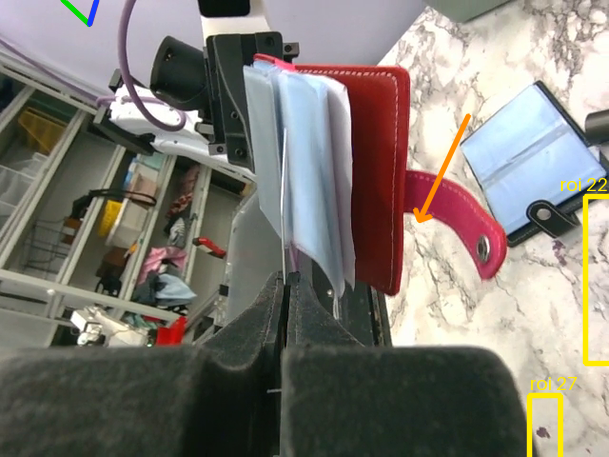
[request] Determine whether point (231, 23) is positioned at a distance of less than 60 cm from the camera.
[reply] yes
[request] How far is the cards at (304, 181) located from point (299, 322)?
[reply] Straight line: 7 cm.
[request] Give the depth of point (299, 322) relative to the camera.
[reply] About 9 cm from the camera.
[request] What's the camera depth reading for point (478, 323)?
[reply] I'd say 36 cm.
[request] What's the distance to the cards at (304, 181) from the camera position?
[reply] Approximately 15 cm.
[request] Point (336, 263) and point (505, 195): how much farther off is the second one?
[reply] Looks like 21 cm.
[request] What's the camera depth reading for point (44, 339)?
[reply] Point (44, 339) sits about 224 cm away.
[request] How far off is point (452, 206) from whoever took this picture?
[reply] That's 14 cm.
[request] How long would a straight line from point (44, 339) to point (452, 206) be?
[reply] It comes to 276 cm.
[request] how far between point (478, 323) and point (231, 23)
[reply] I get 35 cm.
